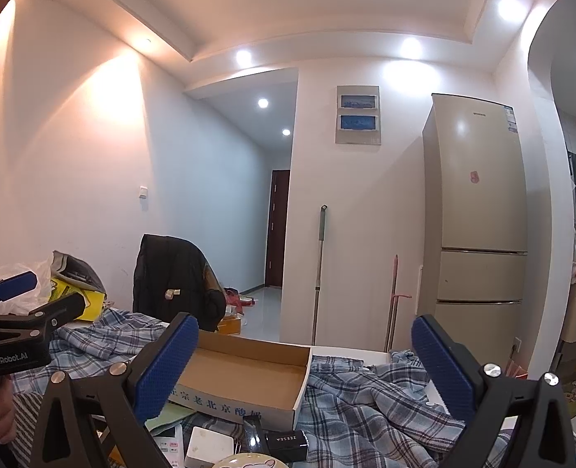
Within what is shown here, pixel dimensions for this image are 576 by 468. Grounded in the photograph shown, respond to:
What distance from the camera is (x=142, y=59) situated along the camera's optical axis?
1.586 metres

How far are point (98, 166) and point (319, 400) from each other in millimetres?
2023

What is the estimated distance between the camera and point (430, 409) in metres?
0.215

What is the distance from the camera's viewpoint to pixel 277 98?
2540 millimetres

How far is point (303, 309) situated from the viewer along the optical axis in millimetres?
1706

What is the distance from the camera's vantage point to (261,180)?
4.350 m

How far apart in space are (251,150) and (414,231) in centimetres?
305.6

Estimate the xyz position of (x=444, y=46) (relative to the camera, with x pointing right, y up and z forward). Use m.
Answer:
(1.162, 1.461, 1.250)

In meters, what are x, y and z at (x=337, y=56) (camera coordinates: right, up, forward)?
(0.391, 1.500, 1.718)

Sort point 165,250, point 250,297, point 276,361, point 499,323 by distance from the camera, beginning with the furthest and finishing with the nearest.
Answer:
point 250,297
point 165,250
point 499,323
point 276,361

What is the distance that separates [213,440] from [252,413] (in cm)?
5.9

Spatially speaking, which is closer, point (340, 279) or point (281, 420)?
point (281, 420)

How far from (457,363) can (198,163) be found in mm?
2964

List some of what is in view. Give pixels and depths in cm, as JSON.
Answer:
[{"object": "box", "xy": [247, 374], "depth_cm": 36.6}]

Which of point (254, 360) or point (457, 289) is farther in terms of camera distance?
point (457, 289)

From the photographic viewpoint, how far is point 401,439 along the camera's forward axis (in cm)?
18.4

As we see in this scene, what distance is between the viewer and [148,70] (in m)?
1.699

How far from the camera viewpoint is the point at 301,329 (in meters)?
1.703
